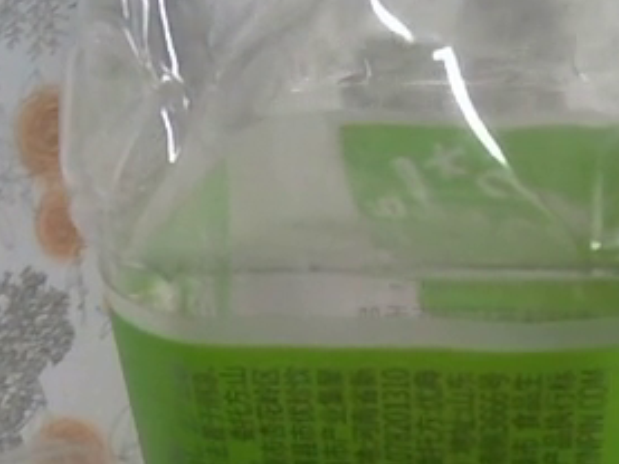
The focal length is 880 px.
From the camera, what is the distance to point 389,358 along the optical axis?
60mm

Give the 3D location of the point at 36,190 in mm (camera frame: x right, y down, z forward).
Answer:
(-119, -17, 415)

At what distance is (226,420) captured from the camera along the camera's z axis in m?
0.066

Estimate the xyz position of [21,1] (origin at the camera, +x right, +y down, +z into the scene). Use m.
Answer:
(-0.125, -0.101, 0.424)

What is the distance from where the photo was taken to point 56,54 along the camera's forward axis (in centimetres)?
41.6

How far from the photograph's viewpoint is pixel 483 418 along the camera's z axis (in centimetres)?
6.0

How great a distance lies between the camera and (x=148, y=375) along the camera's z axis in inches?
2.73

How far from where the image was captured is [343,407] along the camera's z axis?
0.204ft

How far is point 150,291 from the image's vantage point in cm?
6.7

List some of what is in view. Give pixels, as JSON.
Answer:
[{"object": "glossy clear green-label bottle", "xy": [448, 358]}]

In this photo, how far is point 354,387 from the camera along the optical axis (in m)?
0.062
